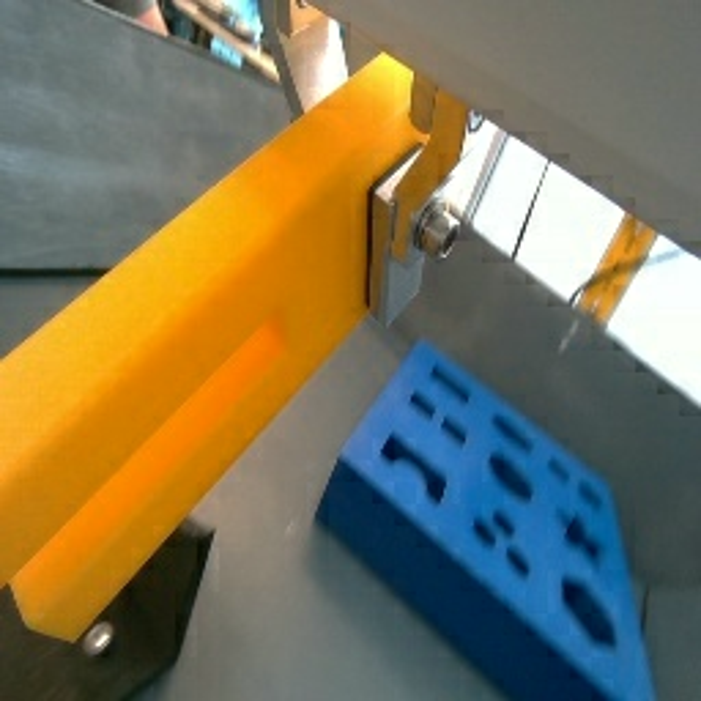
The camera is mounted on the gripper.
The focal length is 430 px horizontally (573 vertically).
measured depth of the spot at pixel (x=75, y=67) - 404 millimetres
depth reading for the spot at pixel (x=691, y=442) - 426 millimetres
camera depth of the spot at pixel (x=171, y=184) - 463 millimetres
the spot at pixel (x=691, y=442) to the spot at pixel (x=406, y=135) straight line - 468 millimetres
